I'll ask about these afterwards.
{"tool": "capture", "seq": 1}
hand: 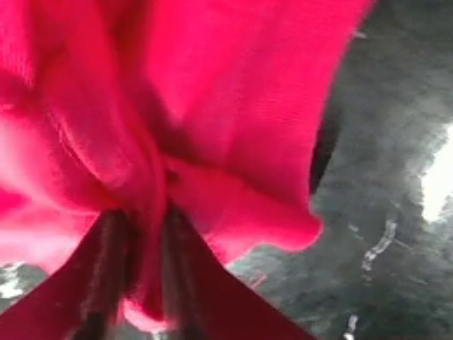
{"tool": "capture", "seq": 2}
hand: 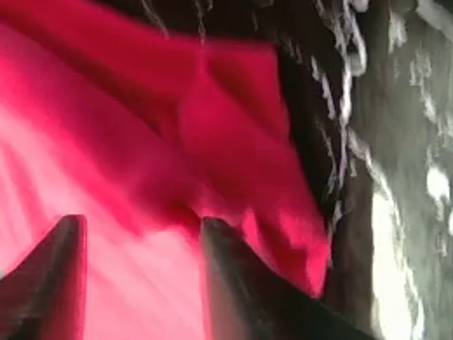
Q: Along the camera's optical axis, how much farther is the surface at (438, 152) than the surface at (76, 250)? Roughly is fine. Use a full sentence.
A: Taking the surface at (76, 250) as the reference, the surface at (438, 152) is farther away by 5 cm.
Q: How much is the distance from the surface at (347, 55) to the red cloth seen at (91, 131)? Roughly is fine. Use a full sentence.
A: distance from the surface at (347, 55) to the red cloth seen at (91, 131) is roughly 8 cm
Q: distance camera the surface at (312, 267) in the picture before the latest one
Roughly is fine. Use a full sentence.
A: From the lens, the surface at (312, 267) in the picture before the latest one is about 18 cm away.
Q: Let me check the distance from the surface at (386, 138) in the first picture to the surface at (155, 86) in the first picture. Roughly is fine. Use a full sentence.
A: The distance from the surface at (386, 138) in the first picture to the surface at (155, 86) in the first picture is 5 cm.
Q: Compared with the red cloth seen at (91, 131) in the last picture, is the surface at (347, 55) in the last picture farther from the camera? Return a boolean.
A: False
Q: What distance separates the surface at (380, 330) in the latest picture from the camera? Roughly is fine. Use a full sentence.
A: Looking through the camera, the surface at (380, 330) in the latest picture is about 23 cm away.
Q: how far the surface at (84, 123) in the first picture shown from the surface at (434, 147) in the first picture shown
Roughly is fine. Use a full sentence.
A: From the surface at (84, 123) in the first picture shown to the surface at (434, 147) in the first picture shown it is 7 cm.
